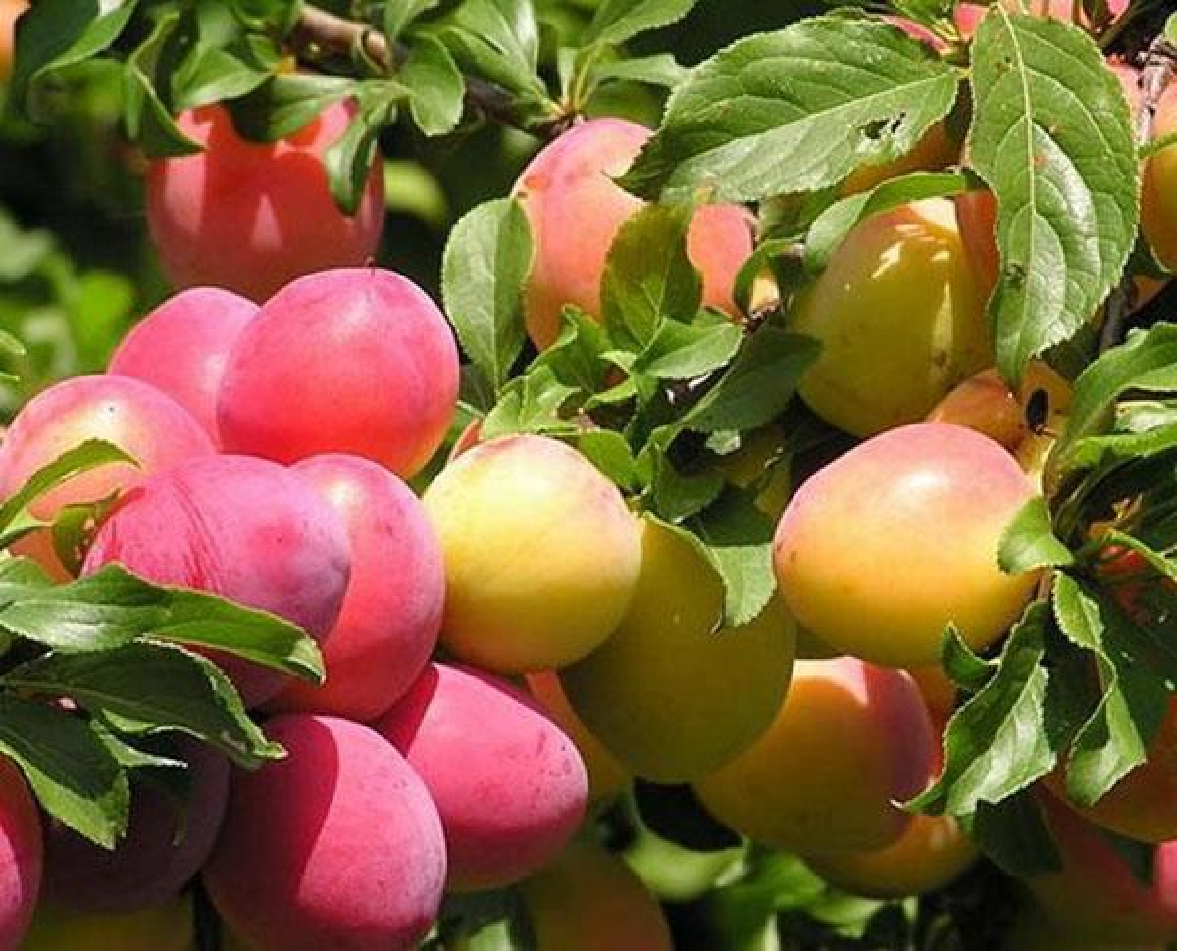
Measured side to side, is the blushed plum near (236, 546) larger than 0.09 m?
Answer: No.
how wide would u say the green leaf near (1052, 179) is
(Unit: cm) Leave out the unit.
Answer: 2.5
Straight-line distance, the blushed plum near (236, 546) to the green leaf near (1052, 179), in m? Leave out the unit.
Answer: 0.148
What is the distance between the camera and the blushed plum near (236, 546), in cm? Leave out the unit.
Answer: 63.2
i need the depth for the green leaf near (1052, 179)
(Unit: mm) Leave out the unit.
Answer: 664
